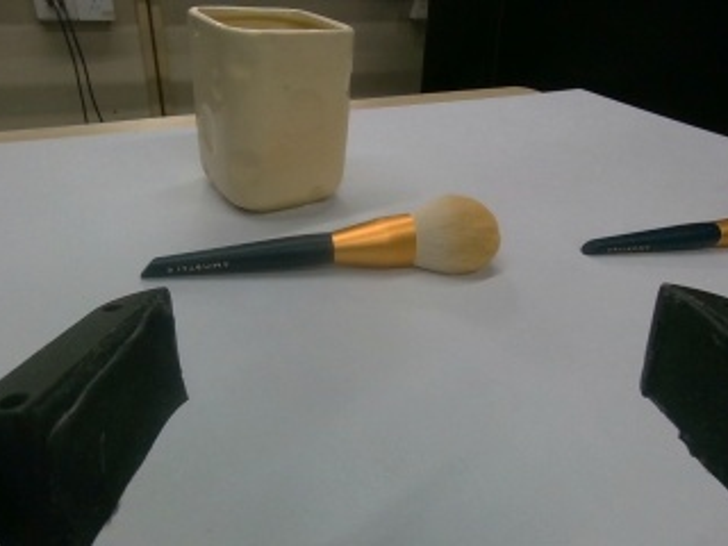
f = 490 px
[request] If the cup at (269, 51) and the brush at (440, 240) swapped places, which way would the cup at (269, 51) have to move across the image, right or left?
[reply] Right.
[request] Trading the positions of the brush at (440, 240) and the cup at (269, 51), which of them, the cup at (269, 51) or the brush at (440, 240), moves to the right?
[reply] The cup.
[request] In OpenGL-style texture coordinates with v = 0 at the bottom of the image, which has the greater v, the cup at (269, 51) or the brush at (440, 240)?
[reply] The cup.
[request] Treating the image as a 2D array with row 0 at the bottom, is the cup at (269, 51) in a higher-numbered row than the gold ferrule at (374, 244)?
[reply] Yes.
